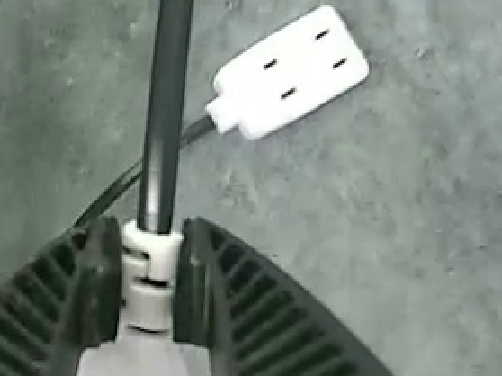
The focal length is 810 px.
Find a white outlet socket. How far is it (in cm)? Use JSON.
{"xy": [288, 72], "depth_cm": 28.2}
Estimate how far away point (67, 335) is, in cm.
10.3
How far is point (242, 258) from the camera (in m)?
0.116
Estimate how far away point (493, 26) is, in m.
0.313
